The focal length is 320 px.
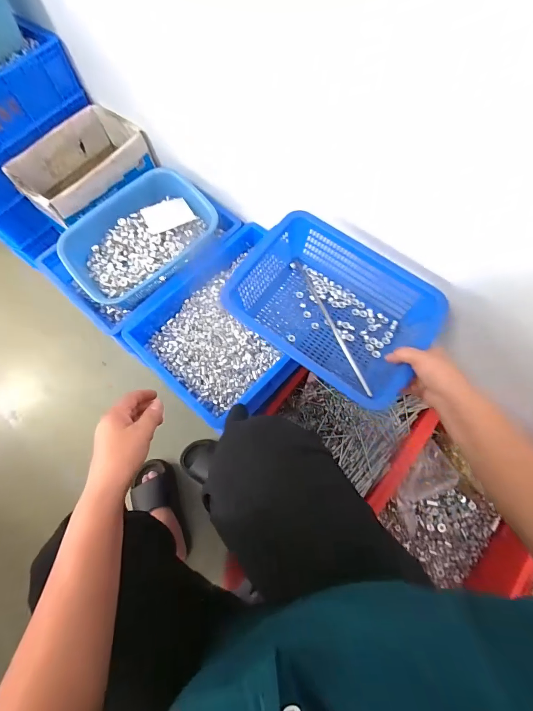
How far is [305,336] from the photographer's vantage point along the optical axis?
585 millimetres

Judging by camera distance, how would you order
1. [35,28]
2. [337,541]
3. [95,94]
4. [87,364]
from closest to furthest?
[337,541], [35,28], [95,94], [87,364]

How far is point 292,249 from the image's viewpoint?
0.605 metres

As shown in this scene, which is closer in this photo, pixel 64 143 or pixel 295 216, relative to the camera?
pixel 295 216

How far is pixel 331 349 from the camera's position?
1.889 ft

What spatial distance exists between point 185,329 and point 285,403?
0.311 meters

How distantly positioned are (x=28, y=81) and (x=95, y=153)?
7.43 inches

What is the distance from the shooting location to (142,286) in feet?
2.367

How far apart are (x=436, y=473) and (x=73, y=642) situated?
2.720ft

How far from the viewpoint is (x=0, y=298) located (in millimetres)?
1183

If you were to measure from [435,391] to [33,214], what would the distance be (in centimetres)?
111.4

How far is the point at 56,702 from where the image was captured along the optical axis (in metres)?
0.252

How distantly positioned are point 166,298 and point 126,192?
0.293m

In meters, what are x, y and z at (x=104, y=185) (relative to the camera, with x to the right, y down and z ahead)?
(-0.406, -0.426, 0.795)

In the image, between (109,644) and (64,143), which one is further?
(64,143)

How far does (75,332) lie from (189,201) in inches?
32.61

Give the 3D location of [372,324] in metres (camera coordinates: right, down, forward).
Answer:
(0.196, -0.057, 0.585)

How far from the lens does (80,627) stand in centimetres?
28.2

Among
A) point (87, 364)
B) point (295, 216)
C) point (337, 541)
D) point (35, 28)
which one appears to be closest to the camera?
point (337, 541)

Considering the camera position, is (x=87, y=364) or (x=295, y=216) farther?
(x=87, y=364)

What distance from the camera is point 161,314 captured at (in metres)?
0.753

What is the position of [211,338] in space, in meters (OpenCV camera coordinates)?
(-0.119, -0.038, 0.692)

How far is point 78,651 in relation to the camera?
0.273 m
